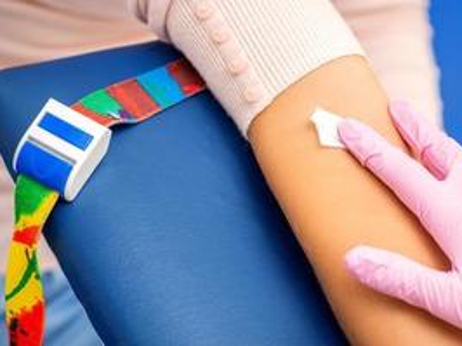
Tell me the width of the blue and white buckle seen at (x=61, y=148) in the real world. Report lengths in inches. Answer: 1.7 inches
